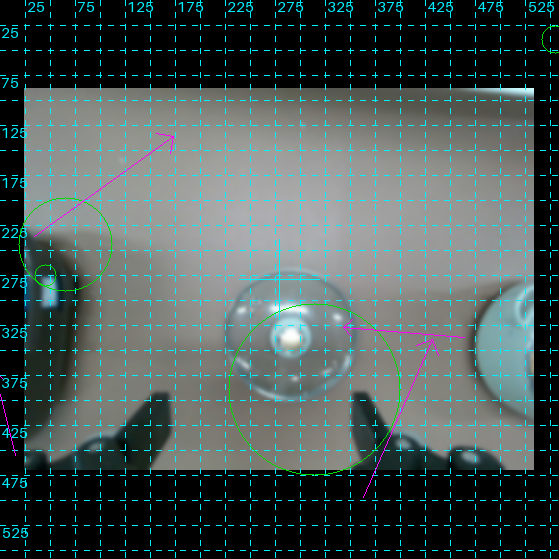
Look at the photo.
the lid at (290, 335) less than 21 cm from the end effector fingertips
no

